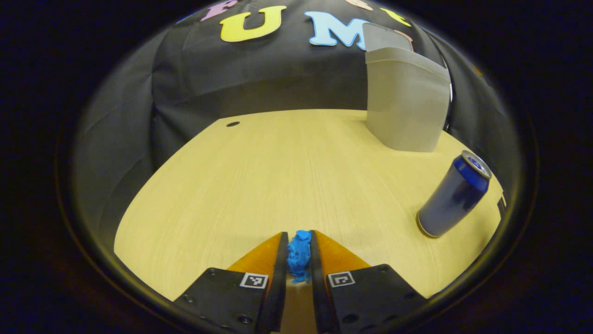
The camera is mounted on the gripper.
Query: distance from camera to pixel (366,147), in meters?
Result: 0.320
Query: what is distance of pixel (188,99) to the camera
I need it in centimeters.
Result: 57.1
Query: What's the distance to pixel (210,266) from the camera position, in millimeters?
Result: 117
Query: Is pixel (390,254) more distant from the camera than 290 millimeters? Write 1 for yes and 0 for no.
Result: 0
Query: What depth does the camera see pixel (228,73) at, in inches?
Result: 20.2
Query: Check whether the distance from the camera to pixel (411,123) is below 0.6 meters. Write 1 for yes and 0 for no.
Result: 1
